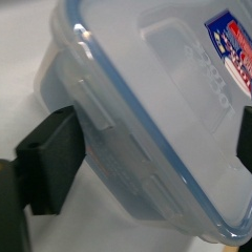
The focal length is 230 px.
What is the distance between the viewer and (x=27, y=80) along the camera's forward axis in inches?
5.57

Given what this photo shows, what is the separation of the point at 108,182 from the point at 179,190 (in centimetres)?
5.7

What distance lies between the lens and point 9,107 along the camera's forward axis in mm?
131

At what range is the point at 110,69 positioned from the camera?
8.0cm

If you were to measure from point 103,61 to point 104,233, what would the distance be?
96 mm

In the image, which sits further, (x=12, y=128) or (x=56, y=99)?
(x=12, y=128)

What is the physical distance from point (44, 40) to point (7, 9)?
0.028 meters

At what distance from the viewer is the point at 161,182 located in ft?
0.288

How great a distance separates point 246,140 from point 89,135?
7.0 cm

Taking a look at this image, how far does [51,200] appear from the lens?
0.075 metres

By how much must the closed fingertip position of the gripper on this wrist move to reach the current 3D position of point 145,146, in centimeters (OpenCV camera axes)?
(-1.3, 0.5, -2.7)

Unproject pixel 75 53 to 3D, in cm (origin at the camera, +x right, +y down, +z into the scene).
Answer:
(-1.8, -2.5, 8.1)

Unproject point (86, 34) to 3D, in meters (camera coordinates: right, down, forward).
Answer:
(-0.013, -0.032, 0.080)

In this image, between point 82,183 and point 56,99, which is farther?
point 82,183

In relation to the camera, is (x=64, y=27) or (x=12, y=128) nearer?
(x=64, y=27)

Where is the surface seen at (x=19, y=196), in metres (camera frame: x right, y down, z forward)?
(-0.028, 0.019, 0.063)

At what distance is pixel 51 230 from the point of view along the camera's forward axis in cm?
11.8

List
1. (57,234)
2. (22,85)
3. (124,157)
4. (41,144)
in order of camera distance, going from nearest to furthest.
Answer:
(41,144)
(124,157)
(57,234)
(22,85)

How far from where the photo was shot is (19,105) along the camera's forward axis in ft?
0.438

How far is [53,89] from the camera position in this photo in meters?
0.104

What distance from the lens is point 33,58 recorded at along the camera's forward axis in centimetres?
14.8

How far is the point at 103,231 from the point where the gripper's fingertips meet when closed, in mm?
68

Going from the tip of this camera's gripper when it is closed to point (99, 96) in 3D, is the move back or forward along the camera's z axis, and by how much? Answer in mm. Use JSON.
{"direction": "back", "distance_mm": 26}

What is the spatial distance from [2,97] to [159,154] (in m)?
0.097

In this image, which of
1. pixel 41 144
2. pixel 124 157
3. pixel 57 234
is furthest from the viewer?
pixel 57 234

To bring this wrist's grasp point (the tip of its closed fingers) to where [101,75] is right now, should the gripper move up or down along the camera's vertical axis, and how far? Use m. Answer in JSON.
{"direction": "up", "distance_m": 0.019}
